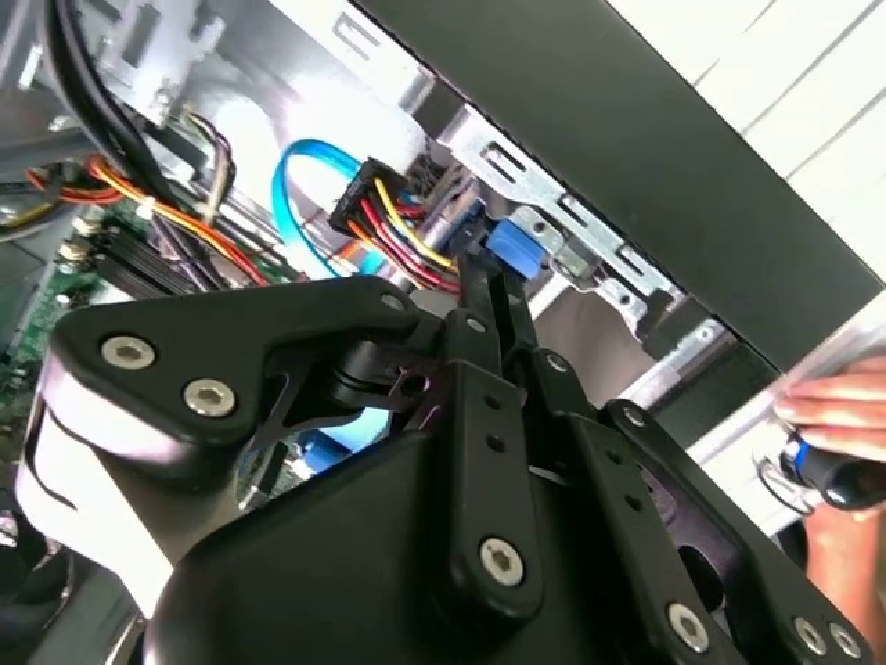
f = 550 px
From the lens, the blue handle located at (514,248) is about 16.1 cm away.
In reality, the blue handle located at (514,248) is 1.1 cm wide.
